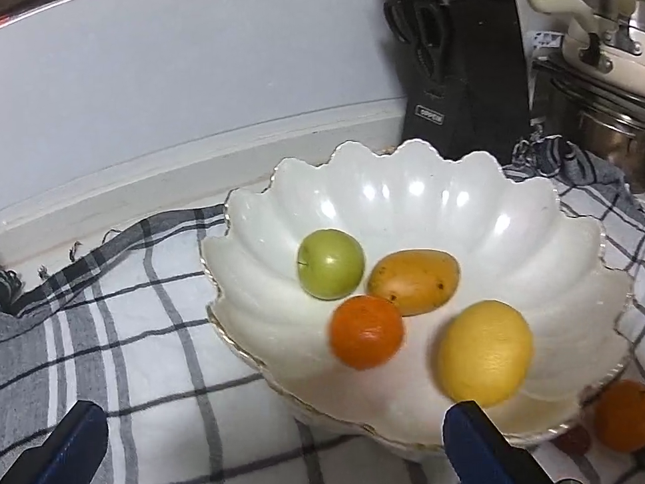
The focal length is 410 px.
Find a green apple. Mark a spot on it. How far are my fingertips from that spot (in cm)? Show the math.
Where the fingertips would meet: pixel (273, 393), depth ≈ 13.1 cm
Green apple: pixel (330, 263), depth ≈ 26.9 cm
Forward = object depth − fingertip depth = 26.9 − 13.1 = 13.8 cm
Right of the fingertips ≈ 3.7 cm
Down from the fingertips ≈ -5.0 cm
Distance = √(forward² + right² + down²) = √(13.8² + 3.7² + (-5.0)²) = 15.1 cm
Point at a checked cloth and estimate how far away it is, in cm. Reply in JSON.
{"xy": [180, 368], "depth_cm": 27.4}
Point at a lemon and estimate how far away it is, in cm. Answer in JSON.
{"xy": [485, 351], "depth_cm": 19.2}
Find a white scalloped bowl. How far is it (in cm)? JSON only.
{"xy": [420, 207], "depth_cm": 34.0}
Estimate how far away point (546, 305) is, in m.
0.254
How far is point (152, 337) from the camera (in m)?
0.298
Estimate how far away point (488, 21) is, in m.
0.302
